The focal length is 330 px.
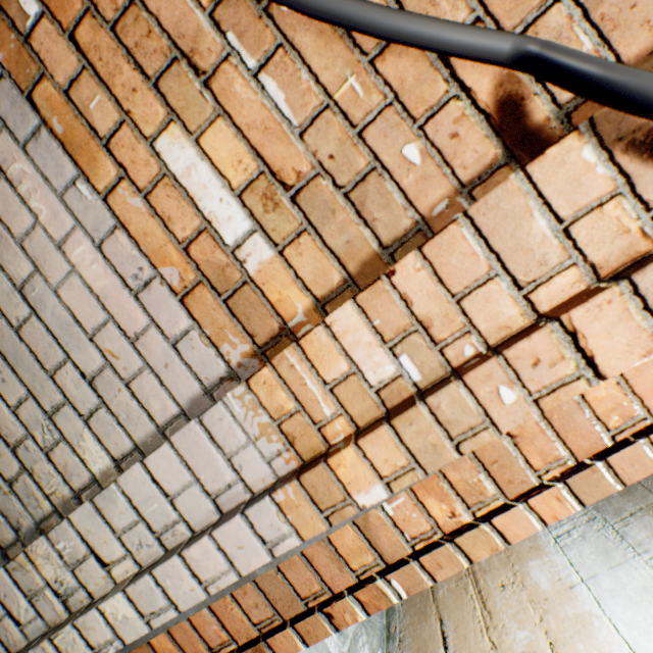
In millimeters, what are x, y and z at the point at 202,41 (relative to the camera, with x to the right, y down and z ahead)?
(-265, -609, 698)

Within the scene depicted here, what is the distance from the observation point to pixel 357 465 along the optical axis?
0.60m

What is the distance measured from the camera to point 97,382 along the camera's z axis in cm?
89

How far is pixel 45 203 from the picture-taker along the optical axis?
84 centimetres

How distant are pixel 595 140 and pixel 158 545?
3.88ft

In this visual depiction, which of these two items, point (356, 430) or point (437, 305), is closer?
point (437, 305)

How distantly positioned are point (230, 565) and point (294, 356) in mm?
473

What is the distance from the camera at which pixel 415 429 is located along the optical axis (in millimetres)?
567

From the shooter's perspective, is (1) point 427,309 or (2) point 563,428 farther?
(2) point 563,428

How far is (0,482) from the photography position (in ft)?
3.28

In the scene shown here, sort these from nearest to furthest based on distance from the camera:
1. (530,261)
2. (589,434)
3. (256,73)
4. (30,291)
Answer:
1. (530,261)
2. (256,73)
3. (589,434)
4. (30,291)

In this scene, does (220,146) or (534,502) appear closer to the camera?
(220,146)

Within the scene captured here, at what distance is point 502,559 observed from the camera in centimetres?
238

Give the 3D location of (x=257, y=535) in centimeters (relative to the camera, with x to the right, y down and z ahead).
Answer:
(-14, 43, 67)

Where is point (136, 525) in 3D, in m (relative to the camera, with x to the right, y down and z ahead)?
(-0.47, 0.49, 0.80)

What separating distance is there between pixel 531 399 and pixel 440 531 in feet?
1.95

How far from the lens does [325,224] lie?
0.71 m

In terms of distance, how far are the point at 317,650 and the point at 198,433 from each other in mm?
2302

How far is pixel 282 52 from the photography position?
26.1 inches

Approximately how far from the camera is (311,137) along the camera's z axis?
681 mm

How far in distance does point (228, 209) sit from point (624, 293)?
2.43 ft

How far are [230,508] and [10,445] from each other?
76 cm

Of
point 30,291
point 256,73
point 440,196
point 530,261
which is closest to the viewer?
point 530,261
